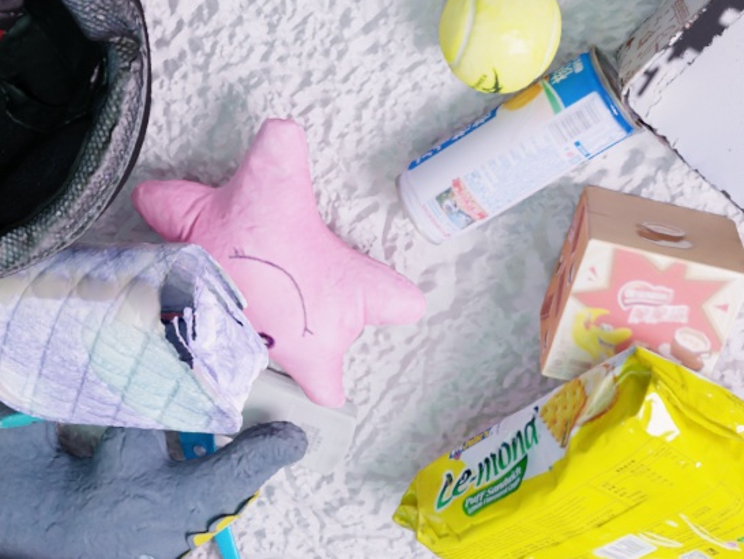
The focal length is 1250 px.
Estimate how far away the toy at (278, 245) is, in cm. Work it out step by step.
Endpoints: (142, 182), (344, 404)
True size ~ 18.9 cm
Size in pixels = sqrt((344 - 142)**2 + (404 - 182)**2) = 300 px
Distance from the camera = focal length * true size / size in pixels = 1250 * 18.9 / 300 = 78.8 cm
